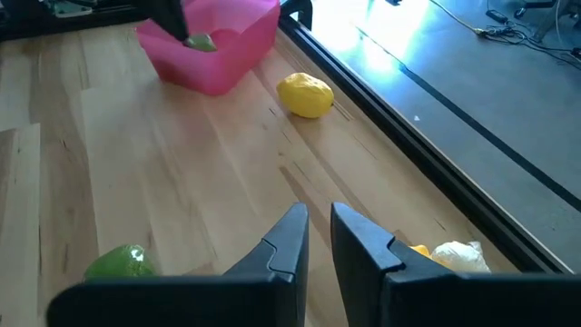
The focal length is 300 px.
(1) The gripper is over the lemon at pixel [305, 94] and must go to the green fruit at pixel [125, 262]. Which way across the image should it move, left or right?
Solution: left
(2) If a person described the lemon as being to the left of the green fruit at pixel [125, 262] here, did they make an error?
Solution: yes
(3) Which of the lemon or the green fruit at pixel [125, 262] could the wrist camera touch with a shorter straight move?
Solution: the green fruit
